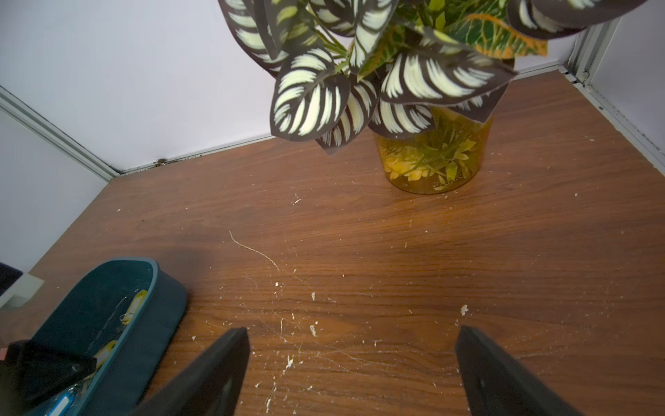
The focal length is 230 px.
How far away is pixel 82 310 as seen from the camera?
32.7 cm

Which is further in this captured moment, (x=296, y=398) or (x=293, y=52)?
(x=296, y=398)

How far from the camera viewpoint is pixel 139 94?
20.83 inches

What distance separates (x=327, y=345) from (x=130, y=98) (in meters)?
0.678

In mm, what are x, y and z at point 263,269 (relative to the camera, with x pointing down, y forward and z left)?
(81, 337, 117)

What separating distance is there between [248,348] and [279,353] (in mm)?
191

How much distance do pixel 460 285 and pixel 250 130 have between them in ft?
1.766

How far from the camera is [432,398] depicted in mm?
198

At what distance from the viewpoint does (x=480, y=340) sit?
82 millimetres

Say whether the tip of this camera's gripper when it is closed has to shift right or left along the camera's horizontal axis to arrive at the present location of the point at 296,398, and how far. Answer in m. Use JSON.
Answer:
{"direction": "left", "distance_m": 0.052}

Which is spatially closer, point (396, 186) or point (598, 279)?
point (598, 279)

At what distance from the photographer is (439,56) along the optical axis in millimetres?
112

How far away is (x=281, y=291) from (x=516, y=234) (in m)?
0.286

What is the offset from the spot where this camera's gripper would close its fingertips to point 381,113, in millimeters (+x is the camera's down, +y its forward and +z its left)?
(-118, 81, -23)

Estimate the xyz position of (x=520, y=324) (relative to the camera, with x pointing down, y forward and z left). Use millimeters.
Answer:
(96, 209, -158)

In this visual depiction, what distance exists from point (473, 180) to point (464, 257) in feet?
0.362

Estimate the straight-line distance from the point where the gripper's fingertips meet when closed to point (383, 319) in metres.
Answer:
0.168

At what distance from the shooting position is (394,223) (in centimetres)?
31.5

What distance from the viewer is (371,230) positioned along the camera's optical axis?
0.319m

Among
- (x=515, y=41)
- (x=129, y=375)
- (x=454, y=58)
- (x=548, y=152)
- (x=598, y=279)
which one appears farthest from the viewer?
(x=548, y=152)

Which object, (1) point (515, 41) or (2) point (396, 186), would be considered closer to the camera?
(1) point (515, 41)

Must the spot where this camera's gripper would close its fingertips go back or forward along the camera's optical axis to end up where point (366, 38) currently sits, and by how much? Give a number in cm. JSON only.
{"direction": "forward", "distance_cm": 2.5}

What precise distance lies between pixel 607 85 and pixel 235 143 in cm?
74.0

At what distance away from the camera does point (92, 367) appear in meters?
0.282

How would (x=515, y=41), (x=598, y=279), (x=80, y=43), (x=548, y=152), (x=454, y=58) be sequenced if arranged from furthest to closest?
(x=80, y=43), (x=548, y=152), (x=598, y=279), (x=515, y=41), (x=454, y=58)

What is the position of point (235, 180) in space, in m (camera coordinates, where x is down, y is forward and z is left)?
(-0.061, 0.512, 0.241)

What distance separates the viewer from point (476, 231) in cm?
27.3
